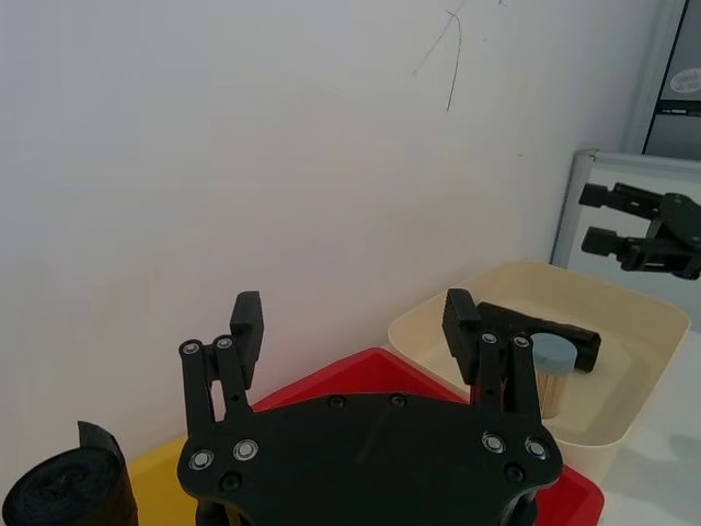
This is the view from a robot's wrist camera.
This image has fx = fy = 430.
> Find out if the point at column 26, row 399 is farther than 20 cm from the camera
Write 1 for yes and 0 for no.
1
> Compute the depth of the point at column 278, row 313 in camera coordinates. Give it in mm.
449
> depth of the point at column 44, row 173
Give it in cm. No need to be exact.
27
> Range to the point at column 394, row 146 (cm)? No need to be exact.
49
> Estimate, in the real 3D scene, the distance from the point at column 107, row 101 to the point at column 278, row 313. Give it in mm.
246
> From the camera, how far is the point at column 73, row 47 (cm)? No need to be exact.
26
